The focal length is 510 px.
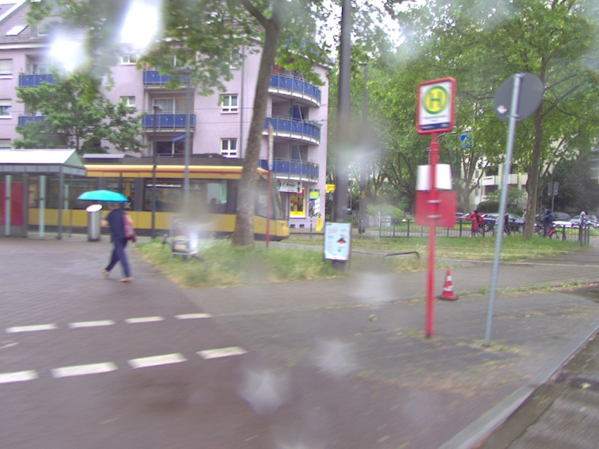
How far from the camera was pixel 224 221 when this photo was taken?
19.0m

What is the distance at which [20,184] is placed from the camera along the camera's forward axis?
1724 cm

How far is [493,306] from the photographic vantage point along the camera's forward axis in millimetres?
8672

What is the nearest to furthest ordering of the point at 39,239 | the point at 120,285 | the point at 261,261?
the point at 120,285 → the point at 261,261 → the point at 39,239

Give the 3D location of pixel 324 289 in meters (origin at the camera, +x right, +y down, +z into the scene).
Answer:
(0.45, 1.17, 9.58)

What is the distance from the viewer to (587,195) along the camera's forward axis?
59.8m

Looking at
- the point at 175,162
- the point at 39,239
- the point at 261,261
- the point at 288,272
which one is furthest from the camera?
the point at 175,162

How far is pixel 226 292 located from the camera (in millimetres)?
8961

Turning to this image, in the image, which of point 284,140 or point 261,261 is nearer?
point 261,261

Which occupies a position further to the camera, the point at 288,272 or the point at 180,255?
the point at 180,255

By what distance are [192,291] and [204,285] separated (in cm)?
55

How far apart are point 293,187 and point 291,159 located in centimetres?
196

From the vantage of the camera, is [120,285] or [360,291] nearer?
[120,285]

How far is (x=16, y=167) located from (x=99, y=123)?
17.3 metres

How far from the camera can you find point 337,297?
8850 millimetres

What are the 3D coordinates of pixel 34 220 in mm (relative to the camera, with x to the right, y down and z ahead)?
(-10825, -163, 19827)

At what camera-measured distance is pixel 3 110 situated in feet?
113

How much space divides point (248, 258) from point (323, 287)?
307cm

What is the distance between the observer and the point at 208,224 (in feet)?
62.4

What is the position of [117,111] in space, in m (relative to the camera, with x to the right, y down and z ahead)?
(-11.13, -6.63, 30.01)

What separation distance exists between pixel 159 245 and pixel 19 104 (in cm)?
2729

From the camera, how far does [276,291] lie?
9.20 meters

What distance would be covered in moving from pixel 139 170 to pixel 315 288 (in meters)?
12.0
